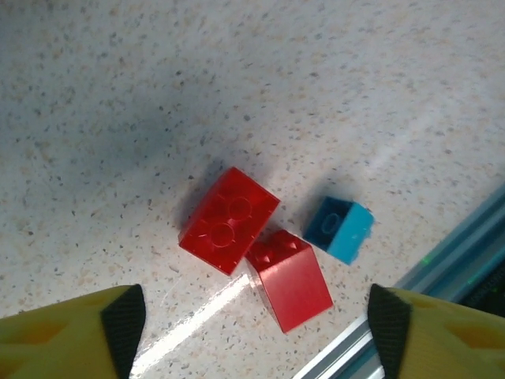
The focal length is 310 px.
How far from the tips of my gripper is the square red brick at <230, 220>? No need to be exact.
That's about 7 cm.
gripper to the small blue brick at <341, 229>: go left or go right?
Looks like right.
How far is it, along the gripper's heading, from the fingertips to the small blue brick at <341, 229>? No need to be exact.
7 cm.
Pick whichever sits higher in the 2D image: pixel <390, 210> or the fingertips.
In the 2D image, pixel <390, 210> appears higher than the fingertips.
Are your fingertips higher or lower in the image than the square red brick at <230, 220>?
In the image, the fingertips appear lower than the square red brick at <230, 220>.
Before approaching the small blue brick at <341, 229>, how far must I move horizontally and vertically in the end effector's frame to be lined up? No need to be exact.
Go 5 cm to the right and 2 cm down.
